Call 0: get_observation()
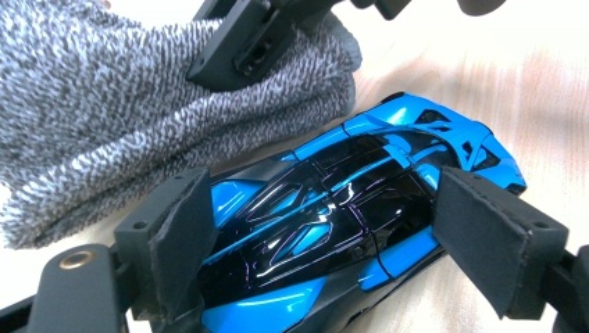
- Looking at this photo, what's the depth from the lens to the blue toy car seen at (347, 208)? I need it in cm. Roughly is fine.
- 9 centimetres
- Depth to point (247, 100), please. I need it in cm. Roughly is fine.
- 11 centimetres
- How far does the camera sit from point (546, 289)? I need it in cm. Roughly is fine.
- 6 centimetres
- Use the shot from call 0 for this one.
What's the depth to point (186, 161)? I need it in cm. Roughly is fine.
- 12 centimetres
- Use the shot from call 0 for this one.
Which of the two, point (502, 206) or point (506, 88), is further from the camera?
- point (506, 88)
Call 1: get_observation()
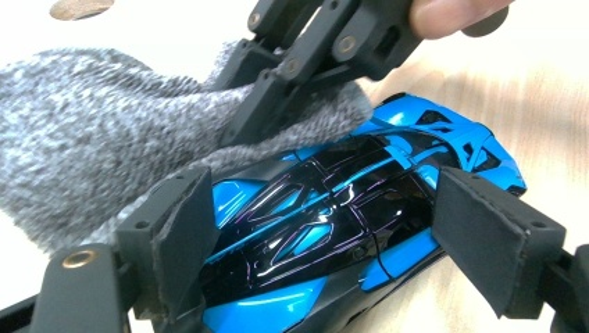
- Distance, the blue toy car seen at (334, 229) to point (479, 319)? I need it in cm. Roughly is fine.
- 7 centimetres
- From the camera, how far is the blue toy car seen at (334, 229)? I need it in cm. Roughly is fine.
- 9 centimetres
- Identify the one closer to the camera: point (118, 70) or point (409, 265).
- point (409, 265)
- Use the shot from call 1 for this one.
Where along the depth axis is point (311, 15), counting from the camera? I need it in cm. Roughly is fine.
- 13 centimetres
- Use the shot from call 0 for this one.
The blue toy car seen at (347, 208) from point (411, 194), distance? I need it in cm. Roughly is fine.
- 2 centimetres
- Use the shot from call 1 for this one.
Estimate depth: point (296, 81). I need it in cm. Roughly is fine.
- 10 centimetres
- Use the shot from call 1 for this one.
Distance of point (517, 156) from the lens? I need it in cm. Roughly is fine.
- 15 centimetres
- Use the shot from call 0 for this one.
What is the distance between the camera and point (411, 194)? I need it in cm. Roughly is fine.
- 10 centimetres
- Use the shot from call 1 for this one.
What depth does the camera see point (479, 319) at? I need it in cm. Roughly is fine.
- 11 centimetres
